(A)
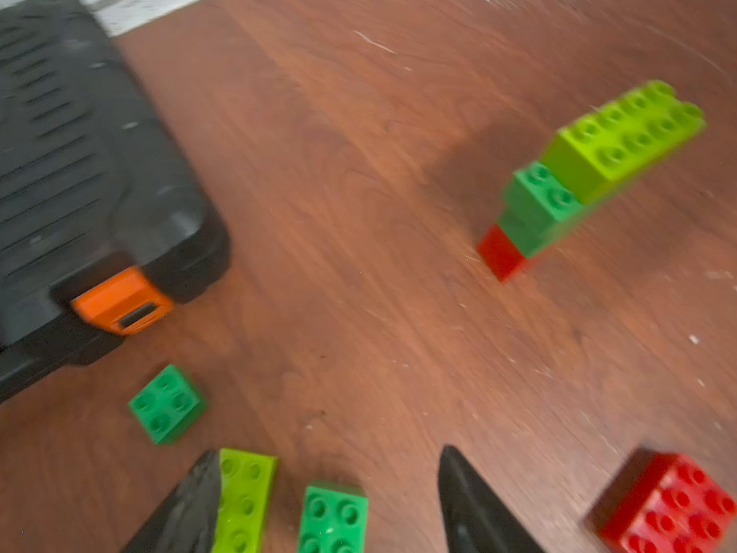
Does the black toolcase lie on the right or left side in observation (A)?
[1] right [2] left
2
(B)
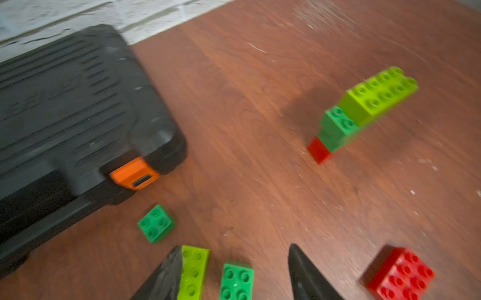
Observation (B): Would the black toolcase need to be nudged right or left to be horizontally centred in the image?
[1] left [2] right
2
